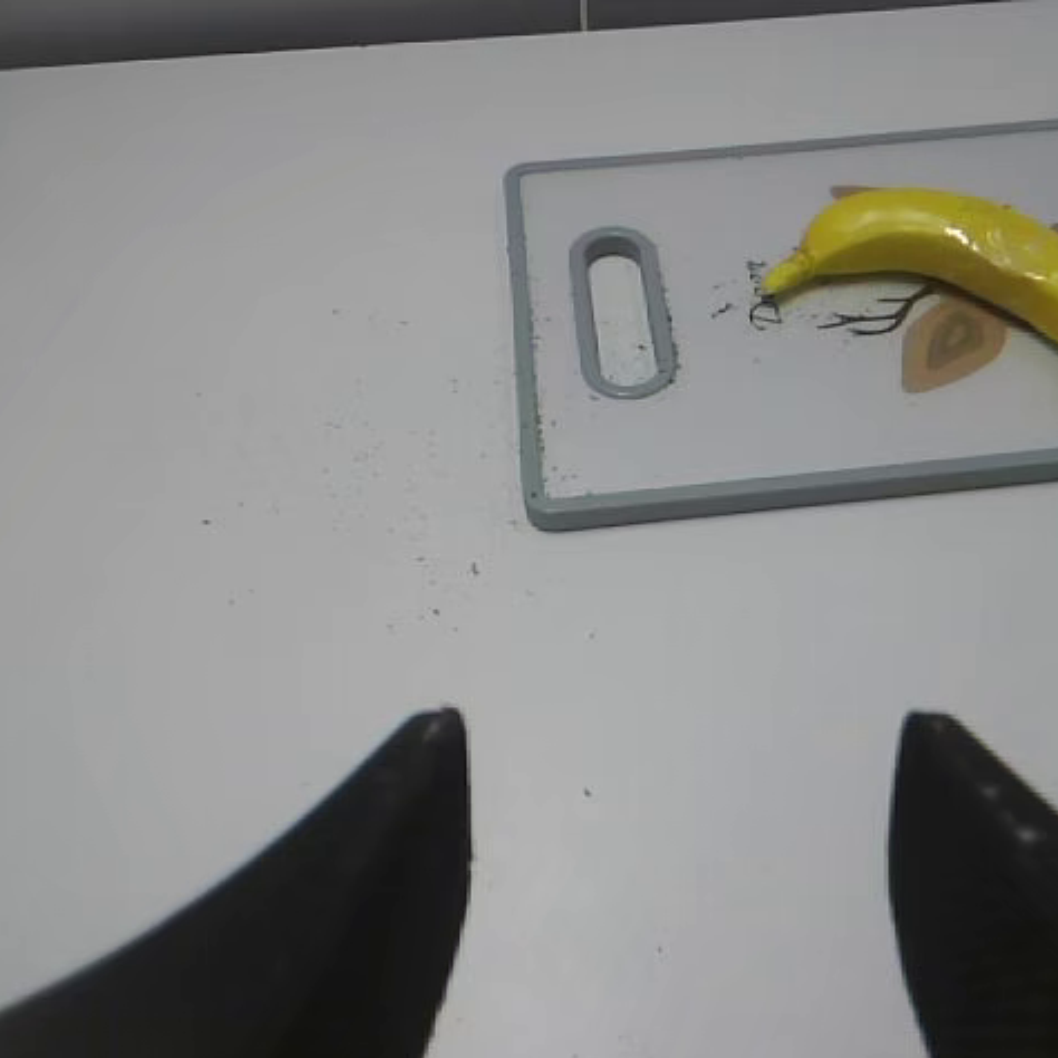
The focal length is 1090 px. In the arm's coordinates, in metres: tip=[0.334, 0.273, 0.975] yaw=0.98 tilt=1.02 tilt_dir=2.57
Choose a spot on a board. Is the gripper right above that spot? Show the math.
Board: pixel (677, 478)
Spot straight below the gripper: below the image
Gap right in the image ≈ -0.002 m
Gap up in the image ≈ 0.220 m
Image right, in the arm's axes = (cos(yaw), sin(yaw)) = (cos(0.98), sin(0.98)) = (0.557, 0.830)
Image up, in the arm's axes = (-sin(yaw), cos(yaw)) = (-0.830, 0.557)
Move = gap right · image right + gap up · image up = -0.002 · (0.557, 0.830) + 0.220 · (-0.830, 0.557) = (-0.184, 0.121) m
Goal = tip + move = (0.334, 0.273) + (-0.184, 0.121) = (0.150, 0.394) m
Distance to move = √((-0.184)² + 0.121²) = 0.220 m
Lined up (within 0.02 m)? 0.220 ≥ 0.02, so no
